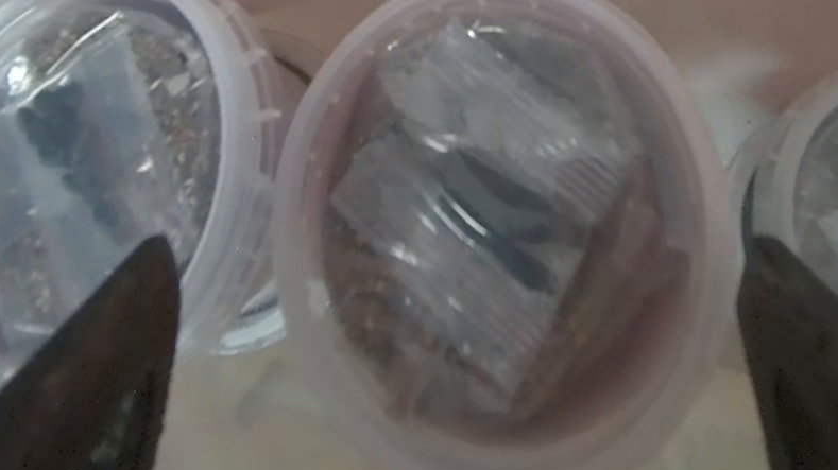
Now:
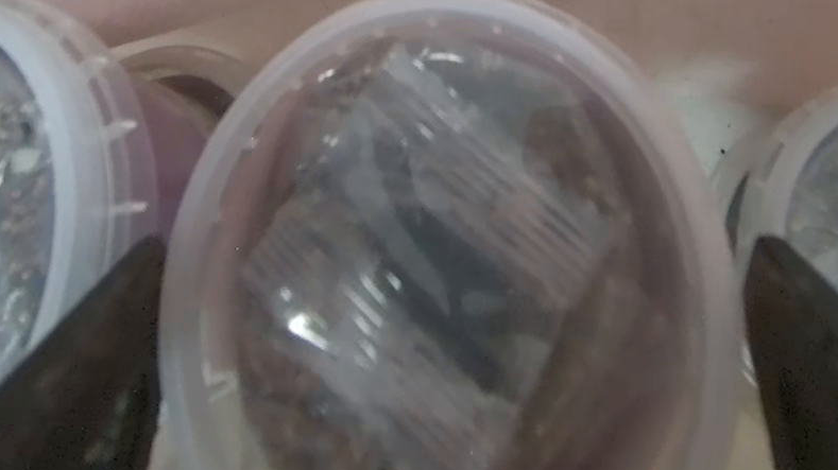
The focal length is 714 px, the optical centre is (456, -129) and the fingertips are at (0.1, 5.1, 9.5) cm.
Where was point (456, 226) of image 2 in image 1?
[503, 161]
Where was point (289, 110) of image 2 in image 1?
[364, 73]
